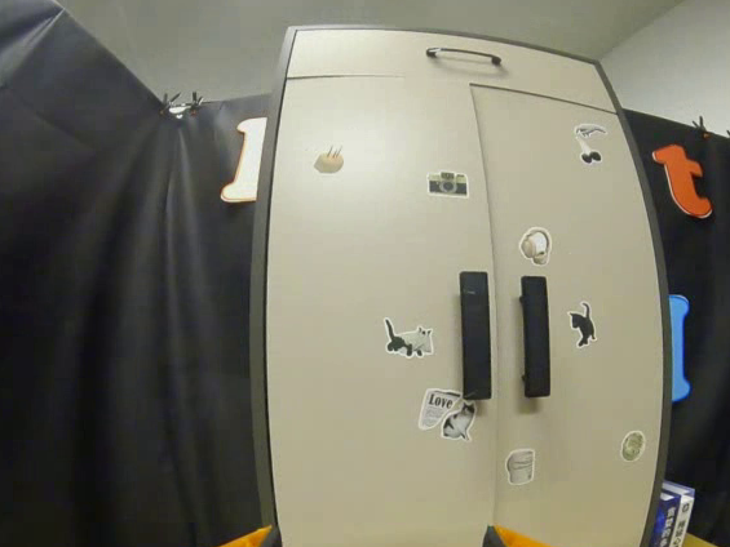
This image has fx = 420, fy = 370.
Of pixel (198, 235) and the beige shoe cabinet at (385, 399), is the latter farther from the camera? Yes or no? no
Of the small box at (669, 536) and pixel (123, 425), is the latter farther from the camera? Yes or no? yes
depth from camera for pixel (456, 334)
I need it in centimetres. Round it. 41
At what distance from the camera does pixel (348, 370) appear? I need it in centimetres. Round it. 39
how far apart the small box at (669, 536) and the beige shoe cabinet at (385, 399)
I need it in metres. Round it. 0.51
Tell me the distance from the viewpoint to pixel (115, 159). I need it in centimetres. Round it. 75
